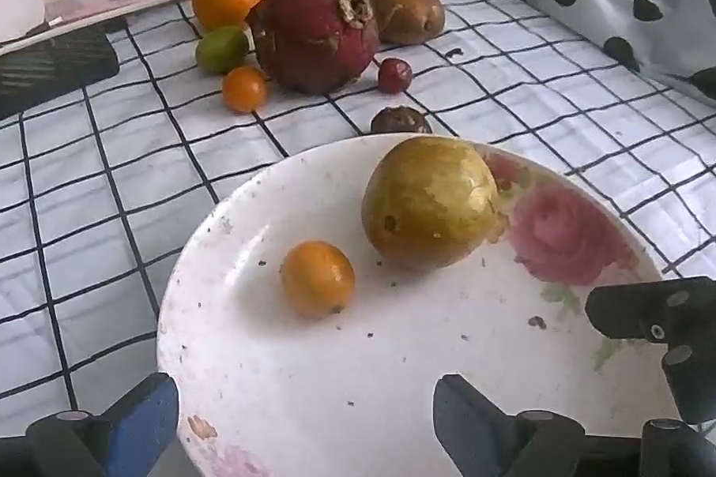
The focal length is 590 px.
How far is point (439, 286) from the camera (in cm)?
25.0
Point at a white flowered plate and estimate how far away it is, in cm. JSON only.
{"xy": [391, 437], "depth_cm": 20.5}
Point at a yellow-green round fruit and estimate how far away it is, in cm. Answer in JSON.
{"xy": [428, 201], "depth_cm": 22.0}
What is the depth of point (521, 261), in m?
0.256
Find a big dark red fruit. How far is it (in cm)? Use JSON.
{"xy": [316, 30], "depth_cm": 31.5}
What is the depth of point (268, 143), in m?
0.328
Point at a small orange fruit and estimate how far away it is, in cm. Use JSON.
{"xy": [245, 89], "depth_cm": 33.6}
